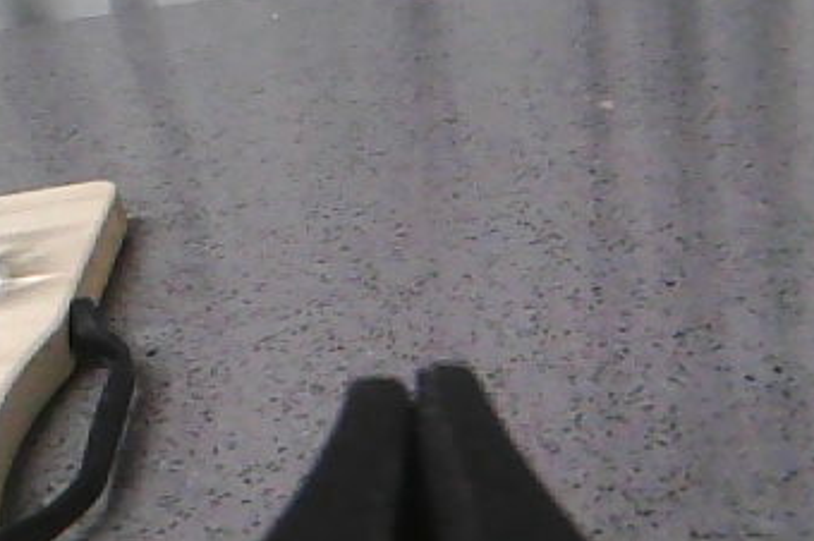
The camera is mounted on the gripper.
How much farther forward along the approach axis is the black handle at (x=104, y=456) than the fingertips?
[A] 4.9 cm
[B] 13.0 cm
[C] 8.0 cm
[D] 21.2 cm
[B]
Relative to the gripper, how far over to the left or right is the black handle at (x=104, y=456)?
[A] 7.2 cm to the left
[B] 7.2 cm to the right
[A]
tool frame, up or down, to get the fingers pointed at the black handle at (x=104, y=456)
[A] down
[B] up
[A]
